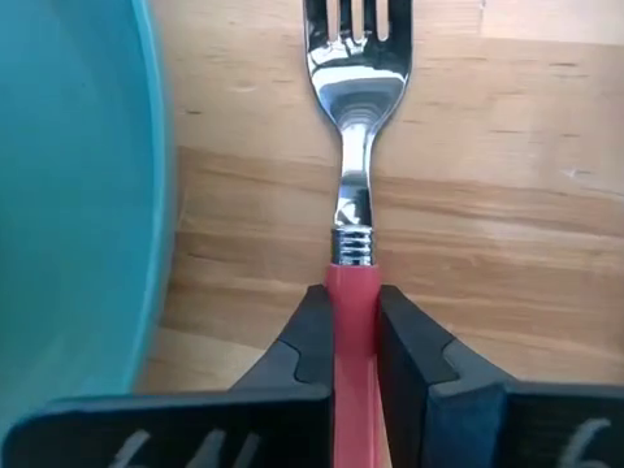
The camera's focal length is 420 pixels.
- Find the distance between the point at (497, 284) and the camera. I need it in m.
- 0.108 meters or so.
- Range to the red-handled fork seen at (350, 195)? I need it in m.
- 0.102 meters.
- How far off is the point at (363, 450) from the red-handled fork seen at (350, 195)? I need it in m.
- 0.063 meters or so.
- Tell me the distance from the viewpoint to the point at (89, 300). I need it in m.
- I'd say 0.121 meters.
- Work out how far the point at (550, 147) is from the camera's viewpoint. I need it in m.
- 0.102 meters from the camera.
- What's the depth to the point at (536, 55)? I need it in m.
- I'd estimate 0.101 meters.
